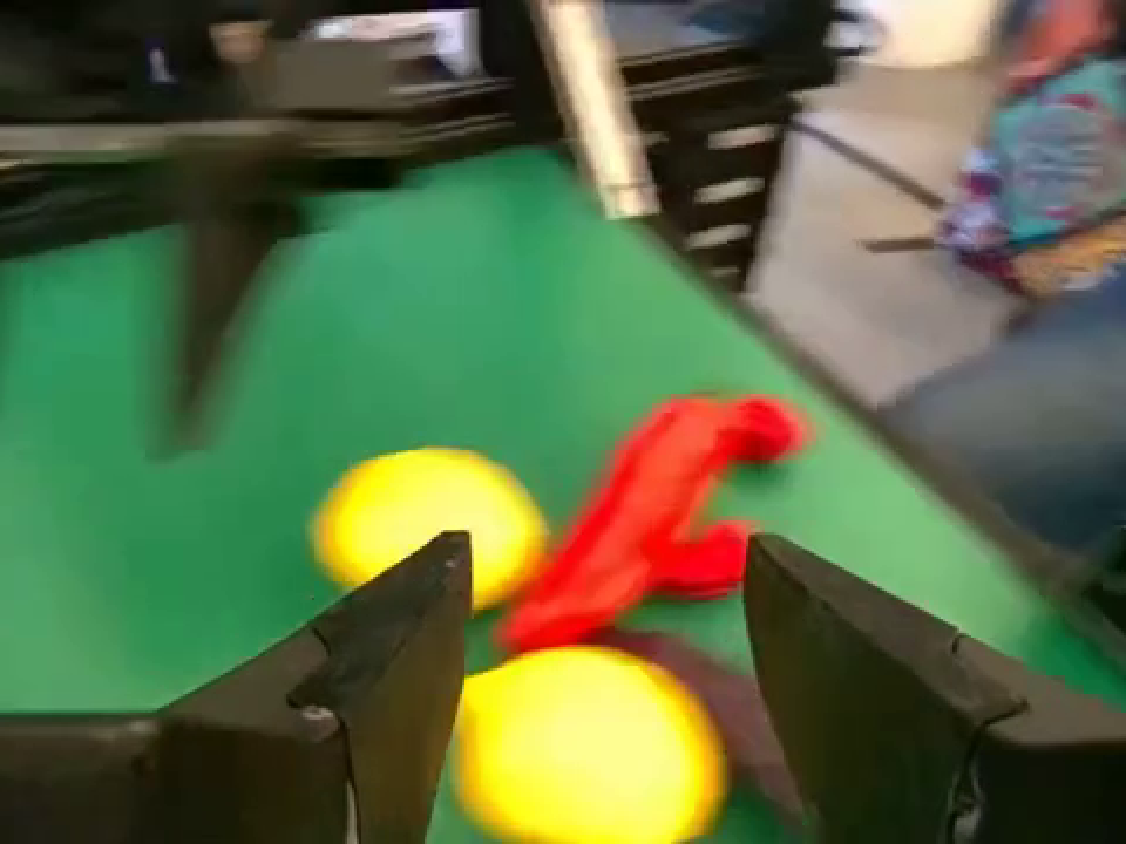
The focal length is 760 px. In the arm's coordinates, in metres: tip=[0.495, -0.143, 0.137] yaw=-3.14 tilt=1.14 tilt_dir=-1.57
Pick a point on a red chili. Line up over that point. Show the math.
Red chili: pixel (658, 498)
Where the gripper would land: (587, 801)
Offset right in the picture ≈ 0.027 m
Offset up in the picture ≈ 0.099 m
Picture right, in the arm's axes = (cos(yaw), sin(yaw)) = (cos(-3.14), sin(-3.14)) = (-1.000, -0.002)
Picture up, in the arm's axes = (-sin(yaw), cos(yaw)) = (0.002, -1.000)
Move = offset right × picture right + offset up × picture up = 0.027 × (-1.000, -0.002) + 0.099 × (0.002, -1.000) = (-0.027, -0.099) m
Target = tip + move = (0.495, -0.143) + (-0.027, -0.099) = (0.468, -0.242) m
Distance to move = √((-0.027)² + (-0.099)²) = 0.103 m
Lined up before moving (within 0.02 m)? 0.103 ≥ 0.02, so no
